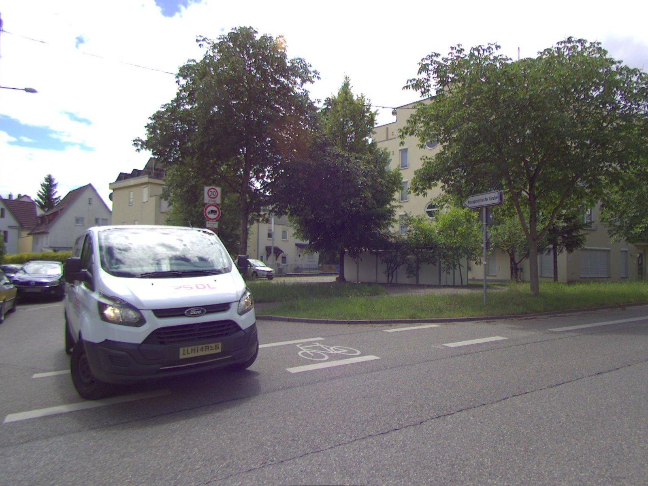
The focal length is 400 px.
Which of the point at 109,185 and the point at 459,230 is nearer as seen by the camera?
the point at 459,230

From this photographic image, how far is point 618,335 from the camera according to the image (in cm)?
732

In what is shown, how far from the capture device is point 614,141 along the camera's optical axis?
1177 cm

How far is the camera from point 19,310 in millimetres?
11998

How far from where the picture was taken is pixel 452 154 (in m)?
10.6

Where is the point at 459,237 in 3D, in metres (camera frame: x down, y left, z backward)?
(-0.24, -6.78, -19.89)

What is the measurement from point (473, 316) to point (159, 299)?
25.8ft

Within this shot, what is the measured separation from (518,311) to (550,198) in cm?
747

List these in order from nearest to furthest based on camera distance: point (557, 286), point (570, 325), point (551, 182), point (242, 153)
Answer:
1. point (570, 325)
2. point (551, 182)
3. point (557, 286)
4. point (242, 153)

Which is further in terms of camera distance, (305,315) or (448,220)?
(448,220)

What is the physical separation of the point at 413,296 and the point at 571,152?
714 centimetres

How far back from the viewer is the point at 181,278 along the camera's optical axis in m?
4.67

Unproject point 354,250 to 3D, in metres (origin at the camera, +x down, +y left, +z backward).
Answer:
(0.48, -1.94, -24.85)

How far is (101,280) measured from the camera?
4397mm

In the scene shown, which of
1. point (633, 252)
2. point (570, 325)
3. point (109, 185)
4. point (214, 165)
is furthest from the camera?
point (109, 185)

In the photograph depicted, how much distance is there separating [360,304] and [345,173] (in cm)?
726

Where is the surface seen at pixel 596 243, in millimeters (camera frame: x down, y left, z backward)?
(40, -19633, -28552)

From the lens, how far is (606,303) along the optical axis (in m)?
12.4

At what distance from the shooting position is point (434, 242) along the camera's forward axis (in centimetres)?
2048

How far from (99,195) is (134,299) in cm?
5681

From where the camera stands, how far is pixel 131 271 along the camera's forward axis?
179 inches

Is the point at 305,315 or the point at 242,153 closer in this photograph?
the point at 305,315

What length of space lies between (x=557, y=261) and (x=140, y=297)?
29.0m
